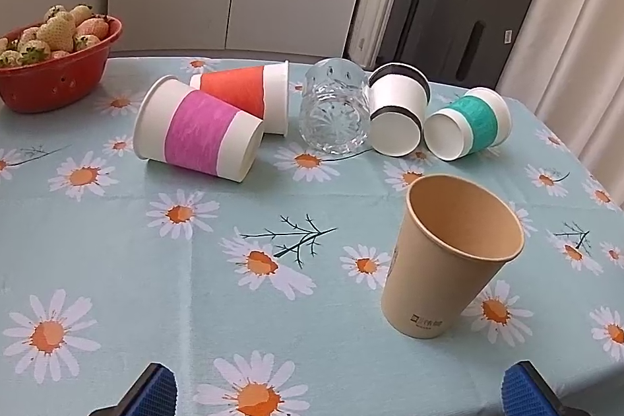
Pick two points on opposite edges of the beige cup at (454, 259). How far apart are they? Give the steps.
Actual size ≈ 9.9 cm
Edge pixels: (437, 335), (473, 183)
Size in pixels = √((473 - 437)² + (335 - 183)²) = 156 px
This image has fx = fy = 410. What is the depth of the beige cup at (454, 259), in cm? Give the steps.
Distance from the camera = focal length · actual size / size in pixels = 410 · 9.9 / 156 = 26.0 cm
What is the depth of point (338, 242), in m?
0.306
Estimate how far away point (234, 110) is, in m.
0.298
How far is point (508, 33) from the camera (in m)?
1.156
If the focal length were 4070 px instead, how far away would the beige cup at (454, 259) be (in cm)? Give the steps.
Distance from the camera = focal length · actual size / size in pixels = 4070 · 9.9 / 156 = 258.3 cm
